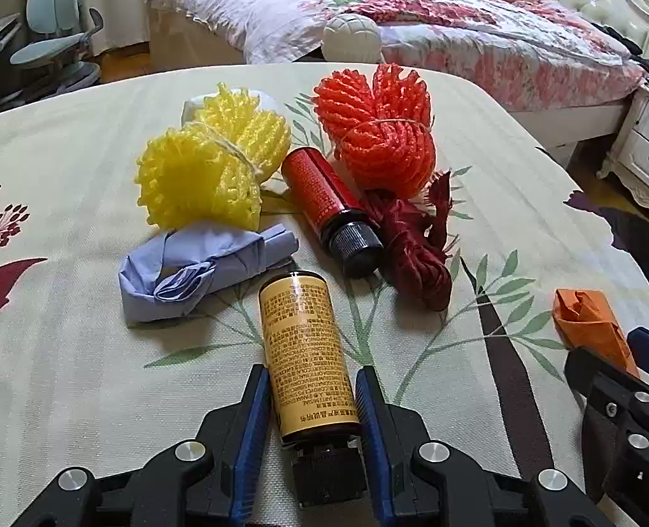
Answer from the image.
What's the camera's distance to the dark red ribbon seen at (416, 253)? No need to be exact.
15 cm.

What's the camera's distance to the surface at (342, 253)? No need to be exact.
16 cm.

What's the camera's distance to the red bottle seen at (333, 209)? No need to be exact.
16 cm.

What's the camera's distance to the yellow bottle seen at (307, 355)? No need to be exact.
11 cm.

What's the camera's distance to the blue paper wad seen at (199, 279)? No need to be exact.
13 cm.

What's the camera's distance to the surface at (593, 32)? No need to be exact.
117 cm.

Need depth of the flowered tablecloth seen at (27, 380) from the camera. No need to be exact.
12 cm.

